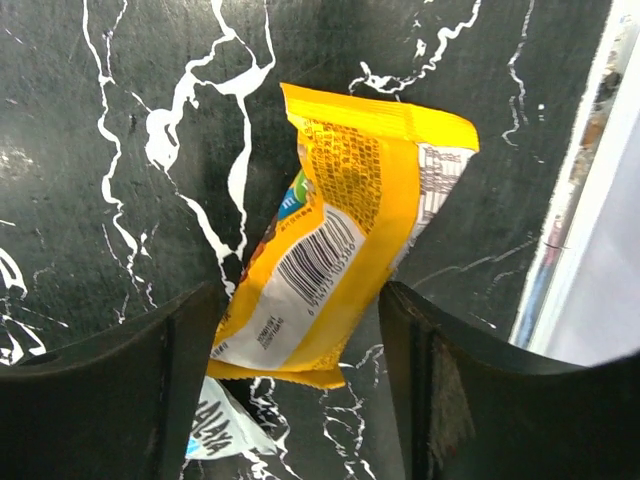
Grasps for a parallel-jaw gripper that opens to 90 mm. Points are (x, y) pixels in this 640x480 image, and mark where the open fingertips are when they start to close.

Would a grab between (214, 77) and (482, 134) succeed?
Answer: No

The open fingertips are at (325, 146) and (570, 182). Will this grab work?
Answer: No

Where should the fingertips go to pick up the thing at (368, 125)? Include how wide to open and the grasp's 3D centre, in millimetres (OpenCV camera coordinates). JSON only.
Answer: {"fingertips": [[233, 216], [394, 270]], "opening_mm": 64, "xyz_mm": [-1, 0, 145]}

